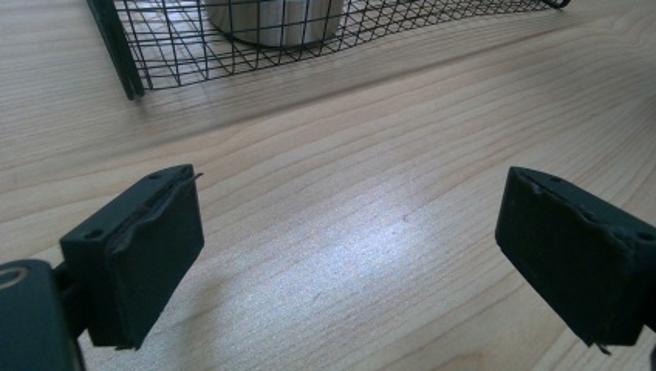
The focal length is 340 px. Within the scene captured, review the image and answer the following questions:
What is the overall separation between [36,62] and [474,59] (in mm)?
257

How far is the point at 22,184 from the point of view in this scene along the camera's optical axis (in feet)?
0.416

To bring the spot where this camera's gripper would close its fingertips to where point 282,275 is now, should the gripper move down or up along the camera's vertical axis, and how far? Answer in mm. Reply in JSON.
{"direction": "down", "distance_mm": 30}

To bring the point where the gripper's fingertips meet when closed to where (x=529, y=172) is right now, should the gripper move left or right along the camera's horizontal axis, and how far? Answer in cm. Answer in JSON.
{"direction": "right", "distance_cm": 4.2}

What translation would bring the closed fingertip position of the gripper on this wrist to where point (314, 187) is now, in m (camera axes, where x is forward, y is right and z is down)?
(0.034, -0.016, -0.001)

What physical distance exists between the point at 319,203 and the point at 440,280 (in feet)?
0.184

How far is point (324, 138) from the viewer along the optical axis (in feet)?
0.537

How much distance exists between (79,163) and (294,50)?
129 mm

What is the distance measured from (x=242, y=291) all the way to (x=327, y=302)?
2.9 cm

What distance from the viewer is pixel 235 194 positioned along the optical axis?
138mm

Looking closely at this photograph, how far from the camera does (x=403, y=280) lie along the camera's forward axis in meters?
0.125

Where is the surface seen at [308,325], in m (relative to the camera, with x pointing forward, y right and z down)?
(0.111, -0.006, 0.046)

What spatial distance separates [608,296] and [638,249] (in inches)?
0.41

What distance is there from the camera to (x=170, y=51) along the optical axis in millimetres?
187

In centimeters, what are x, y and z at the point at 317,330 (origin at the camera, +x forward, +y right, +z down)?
(11.1, -0.3, 4.8)

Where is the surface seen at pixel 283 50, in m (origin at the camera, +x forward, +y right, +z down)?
(0.203, -0.027, -0.082)

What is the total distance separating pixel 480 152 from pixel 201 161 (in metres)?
0.137

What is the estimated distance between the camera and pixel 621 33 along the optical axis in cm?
29.7

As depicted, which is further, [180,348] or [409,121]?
[409,121]

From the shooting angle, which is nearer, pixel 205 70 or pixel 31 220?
pixel 31 220

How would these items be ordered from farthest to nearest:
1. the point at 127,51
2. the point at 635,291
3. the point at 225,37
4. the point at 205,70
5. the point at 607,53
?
the point at 607,53, the point at 225,37, the point at 205,70, the point at 127,51, the point at 635,291

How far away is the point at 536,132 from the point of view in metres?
0.190

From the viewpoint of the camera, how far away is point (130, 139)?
14.7cm

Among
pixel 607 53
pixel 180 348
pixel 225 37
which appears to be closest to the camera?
pixel 180 348

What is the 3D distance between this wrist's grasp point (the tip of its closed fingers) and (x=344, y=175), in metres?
0.040

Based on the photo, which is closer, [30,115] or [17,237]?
[17,237]

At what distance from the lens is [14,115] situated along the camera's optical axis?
146 mm
